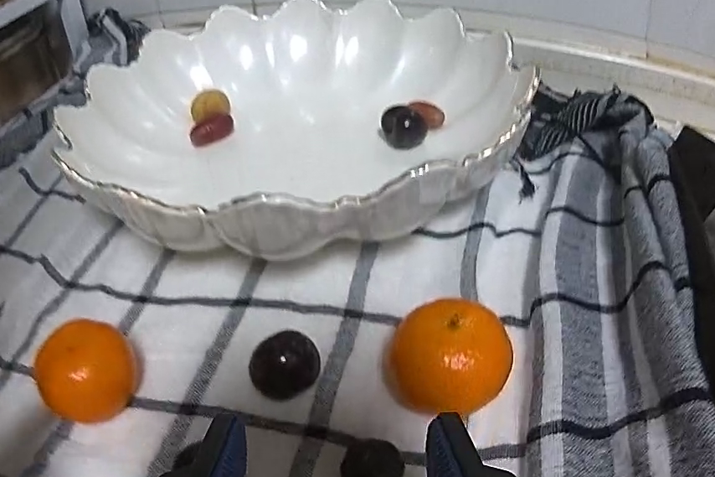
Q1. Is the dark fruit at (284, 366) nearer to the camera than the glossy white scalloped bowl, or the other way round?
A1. The dark fruit.

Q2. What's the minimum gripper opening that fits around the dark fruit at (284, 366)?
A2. About 2.8cm.

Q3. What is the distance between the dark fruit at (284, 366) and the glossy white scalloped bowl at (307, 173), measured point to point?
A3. About 14.7cm.

